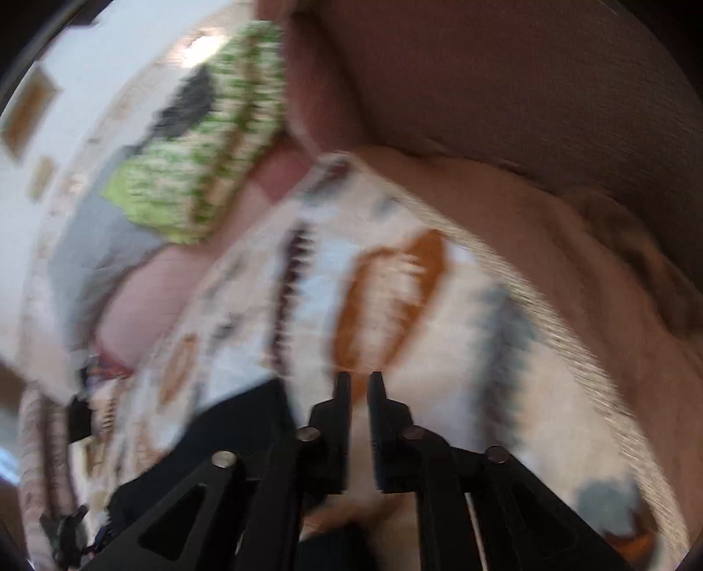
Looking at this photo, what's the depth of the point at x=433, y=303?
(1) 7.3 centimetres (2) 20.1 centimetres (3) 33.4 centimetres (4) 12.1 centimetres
(2) 20.1 centimetres
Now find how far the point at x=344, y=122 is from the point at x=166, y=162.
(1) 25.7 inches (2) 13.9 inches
(2) 13.9 inches
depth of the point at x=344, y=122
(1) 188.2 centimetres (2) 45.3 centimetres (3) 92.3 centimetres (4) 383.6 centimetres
(2) 45.3 centimetres
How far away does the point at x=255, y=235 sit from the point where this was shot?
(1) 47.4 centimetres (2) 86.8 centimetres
(1) 47.4 centimetres
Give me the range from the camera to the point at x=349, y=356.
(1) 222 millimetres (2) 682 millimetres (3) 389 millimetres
(1) 222 millimetres
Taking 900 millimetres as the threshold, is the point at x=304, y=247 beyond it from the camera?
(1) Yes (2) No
(2) No
